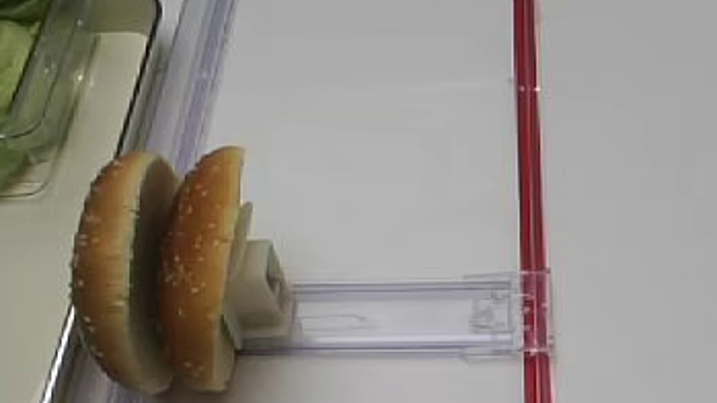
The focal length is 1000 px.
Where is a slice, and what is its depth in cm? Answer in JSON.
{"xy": [126, 210], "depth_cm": 33.7}
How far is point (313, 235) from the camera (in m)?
0.436
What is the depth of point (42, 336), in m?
0.418
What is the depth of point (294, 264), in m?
0.430
